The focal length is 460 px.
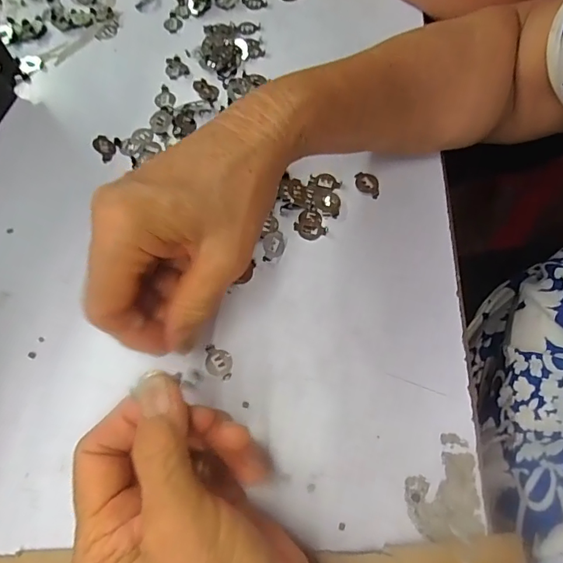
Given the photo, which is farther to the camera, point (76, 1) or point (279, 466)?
point (76, 1)

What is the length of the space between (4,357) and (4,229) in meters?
0.091

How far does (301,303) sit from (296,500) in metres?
0.115

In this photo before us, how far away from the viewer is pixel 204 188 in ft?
0.691

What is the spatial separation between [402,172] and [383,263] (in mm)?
73

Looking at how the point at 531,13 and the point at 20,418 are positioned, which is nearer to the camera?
the point at 20,418

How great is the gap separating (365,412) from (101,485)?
0.143m

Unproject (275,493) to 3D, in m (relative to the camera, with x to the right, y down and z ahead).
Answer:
(-0.003, 0.116, 0.254)

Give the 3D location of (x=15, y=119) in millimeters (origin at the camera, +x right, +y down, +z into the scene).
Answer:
(-206, -126, 372)

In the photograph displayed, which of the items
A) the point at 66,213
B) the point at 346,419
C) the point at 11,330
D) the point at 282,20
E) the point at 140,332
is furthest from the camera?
the point at 282,20

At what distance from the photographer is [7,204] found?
1.099 ft

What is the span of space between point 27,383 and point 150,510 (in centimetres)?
15.7

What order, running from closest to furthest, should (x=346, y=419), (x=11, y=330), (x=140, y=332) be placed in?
(x=140, y=332) → (x=346, y=419) → (x=11, y=330)

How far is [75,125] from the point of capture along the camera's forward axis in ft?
1.192

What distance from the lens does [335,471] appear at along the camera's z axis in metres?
0.259

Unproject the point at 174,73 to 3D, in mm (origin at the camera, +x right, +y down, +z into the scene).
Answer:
(-86, -168, 379)

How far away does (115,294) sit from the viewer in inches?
8.54

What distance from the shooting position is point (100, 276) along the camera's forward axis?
210mm

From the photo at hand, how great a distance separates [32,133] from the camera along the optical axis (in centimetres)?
36.1

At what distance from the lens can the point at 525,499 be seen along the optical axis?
281 millimetres

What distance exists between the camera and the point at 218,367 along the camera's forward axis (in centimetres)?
28.4

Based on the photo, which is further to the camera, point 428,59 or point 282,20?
point 282,20

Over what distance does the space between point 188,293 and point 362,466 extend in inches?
5.39
